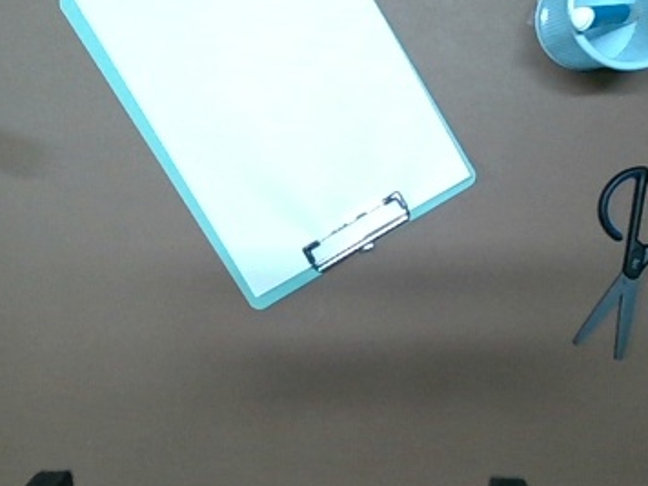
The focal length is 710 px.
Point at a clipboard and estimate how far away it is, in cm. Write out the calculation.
Pixel: (263, 70)
Endpoints: (155, 154), (381, 13)
Span in the image = sqrt((381 - 155)^2 + (154 - 13)^2) = 266 px
Real span: about 22.0 cm
Distance = focal length * real span / span in the image = 710 * 22.0 / 266 = 58.7 cm
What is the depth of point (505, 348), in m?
0.609
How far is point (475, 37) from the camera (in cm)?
57.0
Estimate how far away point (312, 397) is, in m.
0.622
